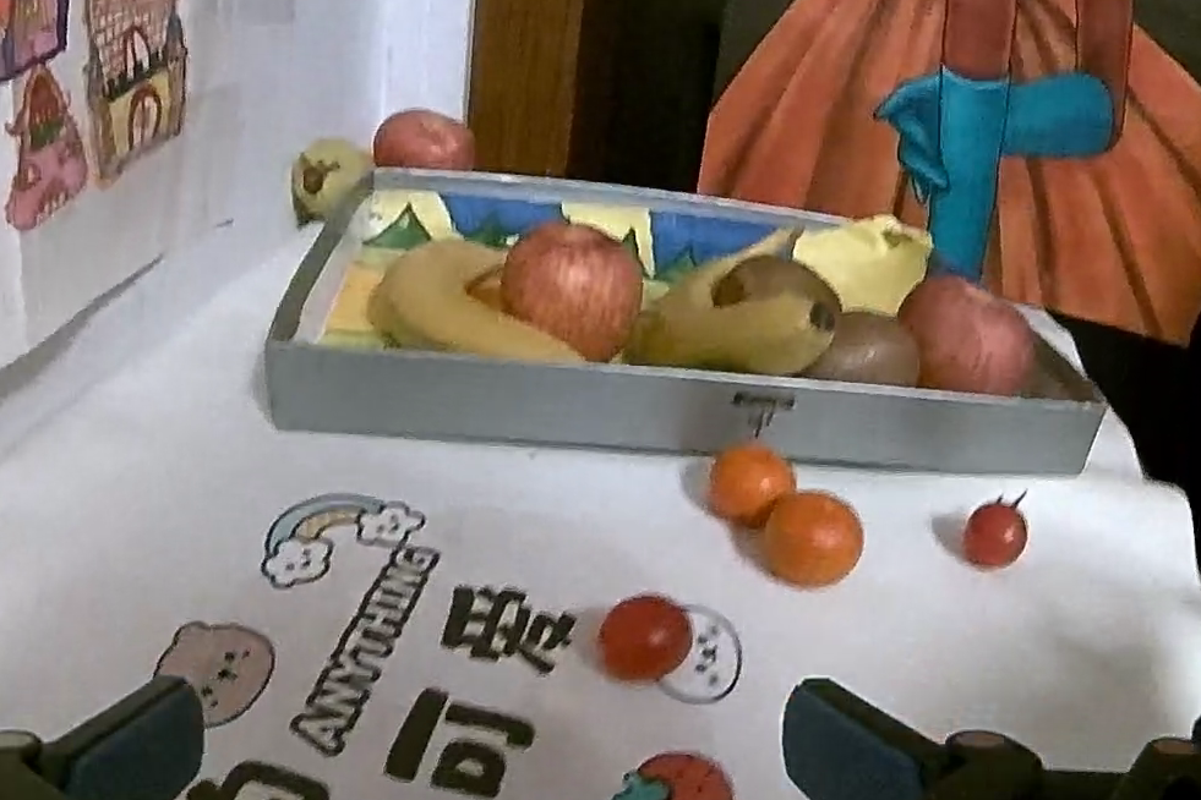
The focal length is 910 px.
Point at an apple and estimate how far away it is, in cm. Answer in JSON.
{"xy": [569, 281], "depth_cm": 36.2}
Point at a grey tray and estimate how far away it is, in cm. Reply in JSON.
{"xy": [317, 387], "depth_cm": 33.0}
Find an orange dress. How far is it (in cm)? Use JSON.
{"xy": [1113, 237], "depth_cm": 75.2}
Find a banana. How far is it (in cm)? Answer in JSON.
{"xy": [426, 310], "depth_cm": 37.5}
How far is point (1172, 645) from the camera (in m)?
0.264
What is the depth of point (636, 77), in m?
0.789
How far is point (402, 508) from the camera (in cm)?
30.6
